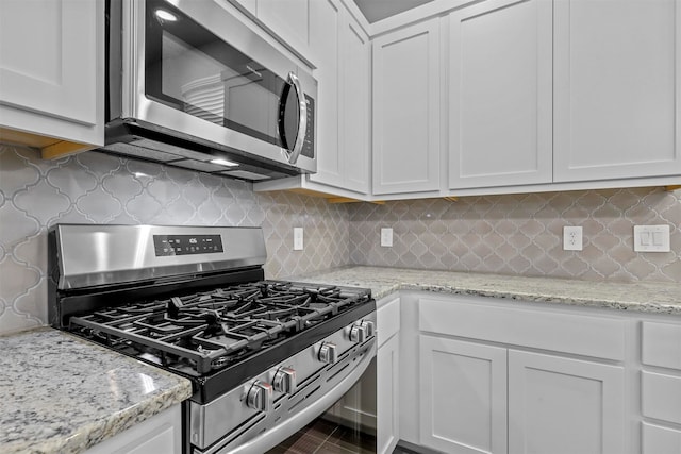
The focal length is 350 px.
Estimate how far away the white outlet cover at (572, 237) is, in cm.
181.5
